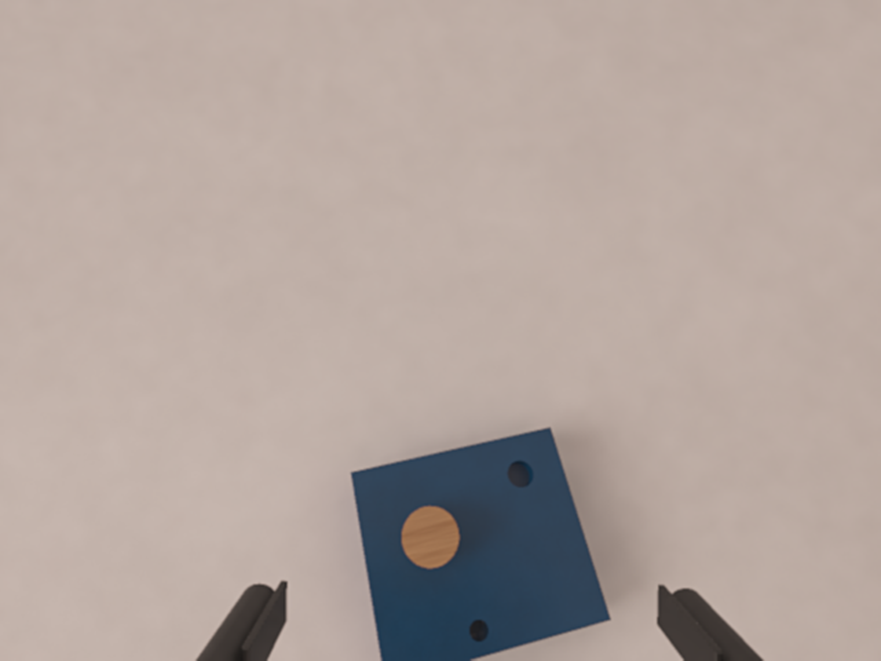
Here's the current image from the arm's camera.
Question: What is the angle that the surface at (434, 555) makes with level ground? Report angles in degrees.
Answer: about 0°

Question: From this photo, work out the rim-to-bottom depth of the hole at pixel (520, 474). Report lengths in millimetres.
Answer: about 8 millimeters

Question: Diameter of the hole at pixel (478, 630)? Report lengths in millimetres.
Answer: about 7 millimeters

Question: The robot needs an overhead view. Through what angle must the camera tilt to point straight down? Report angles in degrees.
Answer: about 23°

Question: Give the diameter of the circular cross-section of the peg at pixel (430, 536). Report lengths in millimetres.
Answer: about 22 millimeters

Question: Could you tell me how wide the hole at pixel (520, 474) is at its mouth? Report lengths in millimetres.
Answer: about 11 millimeters

